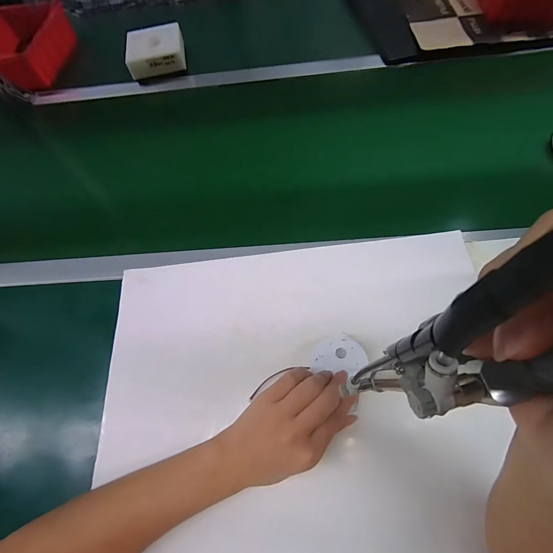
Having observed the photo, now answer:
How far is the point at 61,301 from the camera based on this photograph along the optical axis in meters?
0.422

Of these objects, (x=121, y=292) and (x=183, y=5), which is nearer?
(x=121, y=292)

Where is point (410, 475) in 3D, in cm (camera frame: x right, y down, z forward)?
(14.1, 20.9, 31.0)

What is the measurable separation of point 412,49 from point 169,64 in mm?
499

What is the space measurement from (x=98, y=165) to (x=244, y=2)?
4.447ft

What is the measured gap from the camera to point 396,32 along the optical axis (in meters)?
0.618

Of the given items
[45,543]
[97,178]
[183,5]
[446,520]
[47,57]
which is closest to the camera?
[45,543]

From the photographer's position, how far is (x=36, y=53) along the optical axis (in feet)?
2.172

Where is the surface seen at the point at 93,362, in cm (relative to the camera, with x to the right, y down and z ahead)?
(-23.7, 11.2, 38.2)

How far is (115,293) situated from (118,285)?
13 millimetres

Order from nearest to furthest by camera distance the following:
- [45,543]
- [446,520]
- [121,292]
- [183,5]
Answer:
[45,543], [446,520], [121,292], [183,5]

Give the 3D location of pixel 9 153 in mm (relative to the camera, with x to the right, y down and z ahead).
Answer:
(-713, -328, 788)

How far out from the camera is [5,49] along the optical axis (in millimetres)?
704

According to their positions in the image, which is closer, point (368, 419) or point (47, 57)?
point (368, 419)

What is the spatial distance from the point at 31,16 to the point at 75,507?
1050mm

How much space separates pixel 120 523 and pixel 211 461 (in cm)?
8.9

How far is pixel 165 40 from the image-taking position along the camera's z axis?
62.6 cm

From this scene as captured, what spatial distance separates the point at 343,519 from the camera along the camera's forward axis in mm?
311

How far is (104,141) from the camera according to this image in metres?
0.988

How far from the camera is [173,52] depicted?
2.017ft

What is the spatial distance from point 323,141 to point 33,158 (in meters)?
0.817

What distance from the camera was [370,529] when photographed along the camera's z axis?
303 mm

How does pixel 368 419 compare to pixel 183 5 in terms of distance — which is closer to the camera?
pixel 368 419
